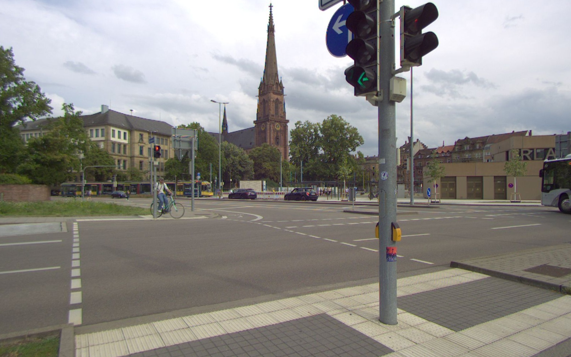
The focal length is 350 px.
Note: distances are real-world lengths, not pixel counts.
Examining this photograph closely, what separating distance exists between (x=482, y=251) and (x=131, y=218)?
11.5m

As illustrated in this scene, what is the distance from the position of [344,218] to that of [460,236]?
4682 mm

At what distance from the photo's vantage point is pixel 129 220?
40.0 feet

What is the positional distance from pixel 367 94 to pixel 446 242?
6.40 m

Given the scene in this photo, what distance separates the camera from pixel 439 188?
46.5 meters

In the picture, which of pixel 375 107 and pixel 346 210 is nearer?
pixel 375 107

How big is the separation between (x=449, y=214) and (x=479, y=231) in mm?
5612

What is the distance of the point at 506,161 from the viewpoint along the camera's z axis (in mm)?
37934

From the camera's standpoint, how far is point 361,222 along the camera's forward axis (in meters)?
12.6

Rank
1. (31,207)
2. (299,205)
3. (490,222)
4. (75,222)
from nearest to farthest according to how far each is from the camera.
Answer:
(75,222), (490,222), (31,207), (299,205)

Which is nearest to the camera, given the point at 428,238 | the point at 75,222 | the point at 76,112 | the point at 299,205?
the point at 428,238

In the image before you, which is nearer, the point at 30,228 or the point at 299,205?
the point at 30,228

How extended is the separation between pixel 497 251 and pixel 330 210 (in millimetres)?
12824

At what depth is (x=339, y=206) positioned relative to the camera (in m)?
22.5

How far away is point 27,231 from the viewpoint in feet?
29.1

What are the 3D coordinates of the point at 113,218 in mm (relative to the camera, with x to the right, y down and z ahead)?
(-6468, 1435, 12756)

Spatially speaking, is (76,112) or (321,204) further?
(76,112)

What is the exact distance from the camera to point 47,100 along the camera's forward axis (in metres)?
52.5

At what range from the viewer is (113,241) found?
307 inches

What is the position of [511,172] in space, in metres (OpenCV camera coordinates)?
(24.00, -0.56, 38.17)

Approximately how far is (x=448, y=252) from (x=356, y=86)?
17.1 feet

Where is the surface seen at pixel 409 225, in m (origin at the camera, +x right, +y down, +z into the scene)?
(4.14, 1.53, 11.87)

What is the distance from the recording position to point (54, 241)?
7.61 meters
